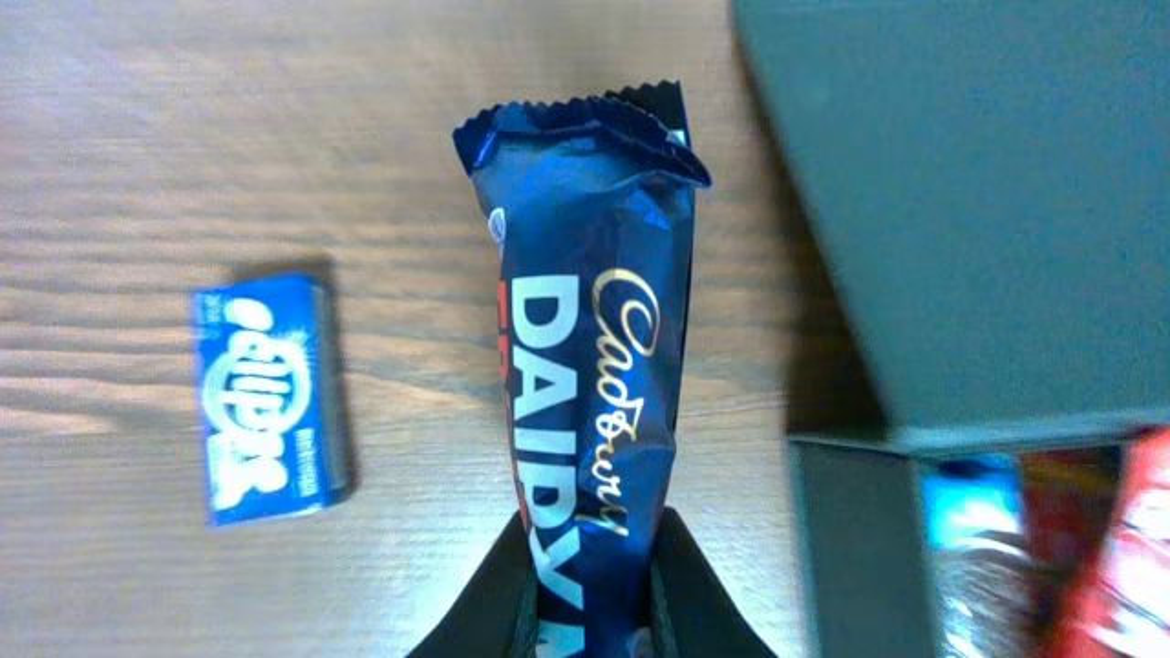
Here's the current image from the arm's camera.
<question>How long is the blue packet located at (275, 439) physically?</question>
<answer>About 7.5 cm, I think.</answer>
